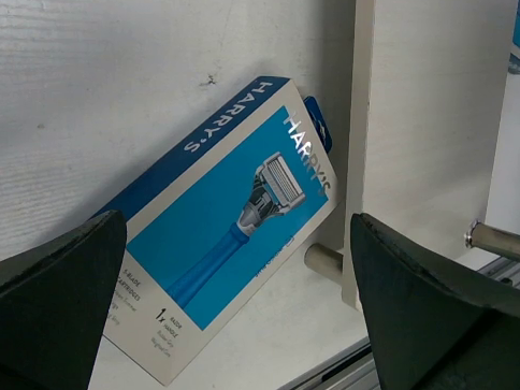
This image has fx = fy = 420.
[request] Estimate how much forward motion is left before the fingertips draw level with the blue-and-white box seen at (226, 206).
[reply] Approximately 0.070 metres.
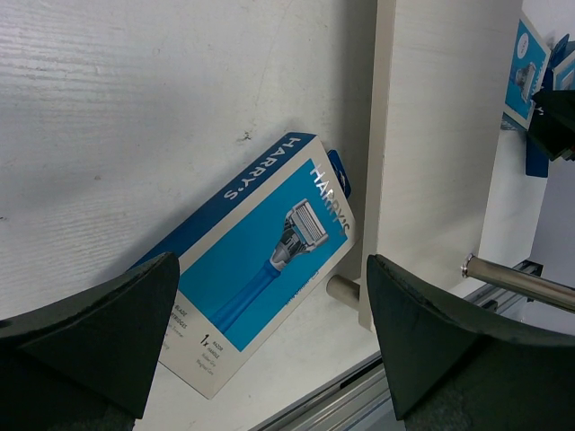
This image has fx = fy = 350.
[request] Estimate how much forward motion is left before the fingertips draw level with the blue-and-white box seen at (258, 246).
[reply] Approximately 0.065 metres.
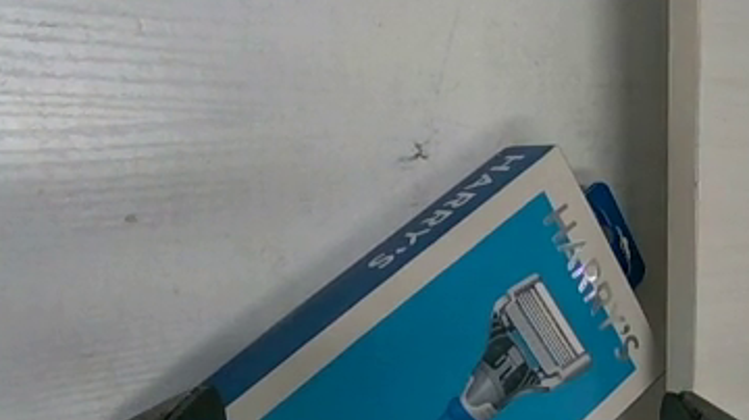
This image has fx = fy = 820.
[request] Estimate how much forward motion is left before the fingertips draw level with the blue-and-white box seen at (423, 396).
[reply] Approximately 0.080 metres.
